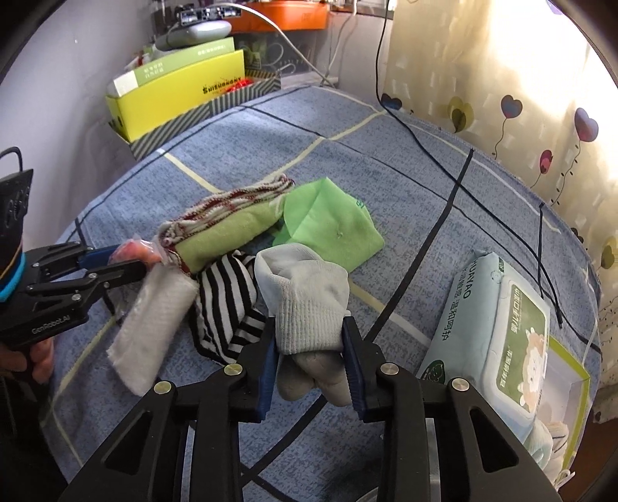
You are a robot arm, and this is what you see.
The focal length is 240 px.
> Depth to the rolled grey socks @ column 306, row 297, please.
11.1 centimetres
> What's the range from the camera to the spot at column 260, row 455?
11.8 centimetres
> I'm wondering how far the spot at column 461, row 292 is from the rolled grey socks @ column 306, row 297.
12.5 centimetres
> Determine whether the spot at column 461, row 292 or the spot at column 309, row 273 is closer to the camera.
the spot at column 309, row 273
> checking depth order, the spot at column 253, row 300 or the spot at column 454, row 251 nearer the camera?
the spot at column 253, row 300
> Could you estimate how far the spot at column 133, row 400 is from the camera?
12.4 centimetres
> How far does the spot at column 364, row 295 lie from the point of view of this shot?
17.9 centimetres
